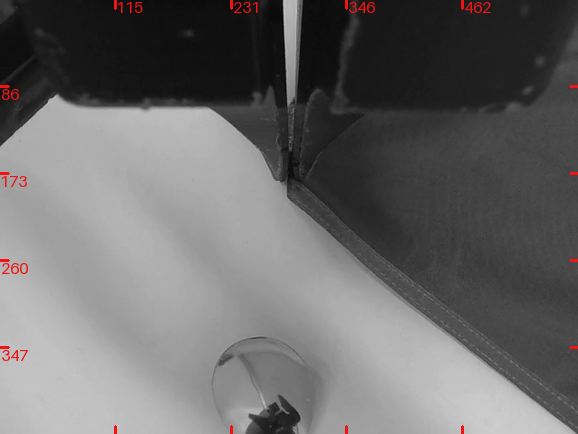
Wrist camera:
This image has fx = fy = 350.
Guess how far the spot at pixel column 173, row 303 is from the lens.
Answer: 14.3 cm
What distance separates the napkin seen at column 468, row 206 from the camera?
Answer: 14.7 cm
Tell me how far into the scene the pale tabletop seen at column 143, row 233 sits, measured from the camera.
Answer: 14.7 cm
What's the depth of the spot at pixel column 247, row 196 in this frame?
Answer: 15.0 cm
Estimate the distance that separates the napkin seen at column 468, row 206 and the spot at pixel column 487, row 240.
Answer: 1.6 cm
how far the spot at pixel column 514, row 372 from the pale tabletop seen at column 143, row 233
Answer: 16.0 cm
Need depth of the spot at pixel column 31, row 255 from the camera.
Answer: 14.6 cm
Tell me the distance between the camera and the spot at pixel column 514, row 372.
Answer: 13.8 cm
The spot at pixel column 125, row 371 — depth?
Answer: 13.9 cm
